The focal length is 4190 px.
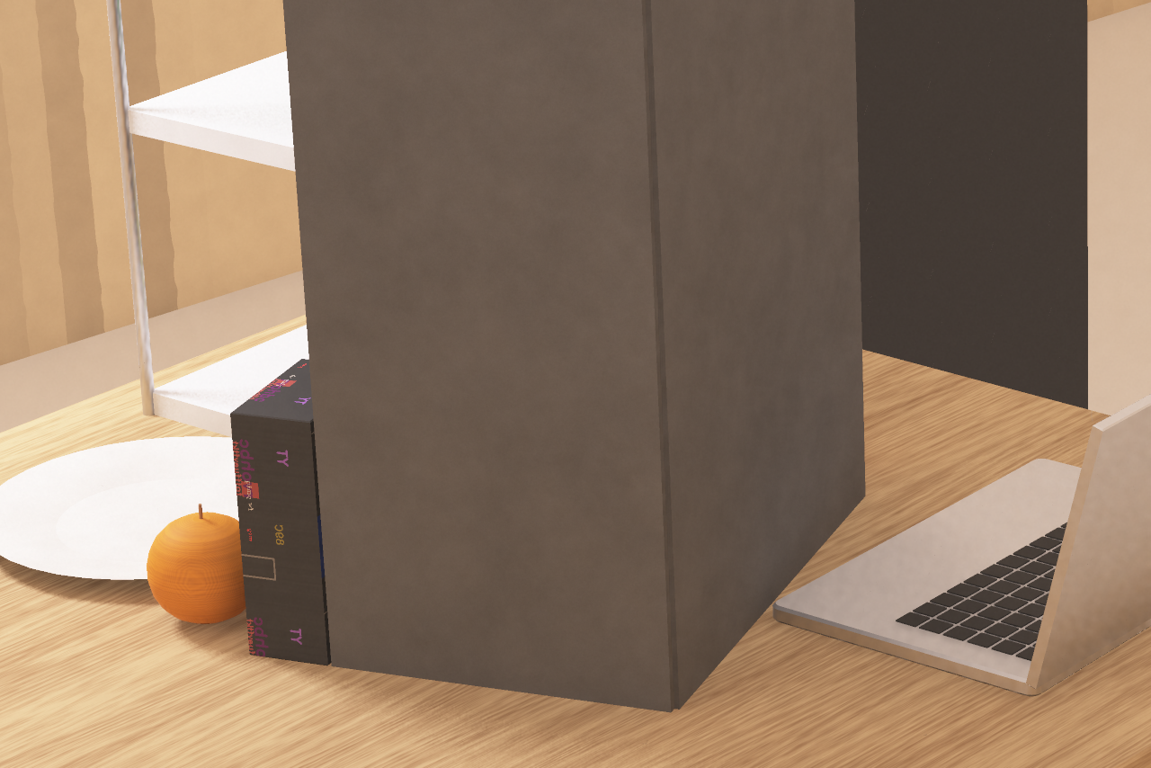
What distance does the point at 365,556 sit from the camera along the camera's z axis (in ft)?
8.837

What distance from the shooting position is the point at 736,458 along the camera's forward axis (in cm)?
270.1

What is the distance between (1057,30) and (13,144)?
1.587 meters

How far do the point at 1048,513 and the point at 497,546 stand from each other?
1.453 ft

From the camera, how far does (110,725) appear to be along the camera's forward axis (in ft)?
8.746

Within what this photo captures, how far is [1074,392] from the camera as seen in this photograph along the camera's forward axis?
192.88 inches

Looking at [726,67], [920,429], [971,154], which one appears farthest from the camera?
[971,154]

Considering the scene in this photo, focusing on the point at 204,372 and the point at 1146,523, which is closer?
the point at 1146,523

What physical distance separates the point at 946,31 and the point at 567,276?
81.47 inches

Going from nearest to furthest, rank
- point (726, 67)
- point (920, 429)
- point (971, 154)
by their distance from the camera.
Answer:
1. point (726, 67)
2. point (920, 429)
3. point (971, 154)

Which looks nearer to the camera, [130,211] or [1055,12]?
[130,211]

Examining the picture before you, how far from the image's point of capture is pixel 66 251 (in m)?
5.731

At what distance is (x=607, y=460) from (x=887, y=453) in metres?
0.482

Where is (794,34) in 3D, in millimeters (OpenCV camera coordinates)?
(143, -228, 2726)

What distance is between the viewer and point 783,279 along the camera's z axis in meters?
2.753

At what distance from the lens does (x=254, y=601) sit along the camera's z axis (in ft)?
8.986

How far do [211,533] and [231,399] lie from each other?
1.252 feet

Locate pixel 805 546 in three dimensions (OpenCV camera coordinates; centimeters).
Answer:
(15.6, 11.0, 284.9)

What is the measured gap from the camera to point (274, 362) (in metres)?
3.217

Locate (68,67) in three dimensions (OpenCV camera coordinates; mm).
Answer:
(-685, -427, 5658)

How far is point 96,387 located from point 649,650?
3057mm

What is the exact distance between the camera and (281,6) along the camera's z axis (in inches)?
231.21
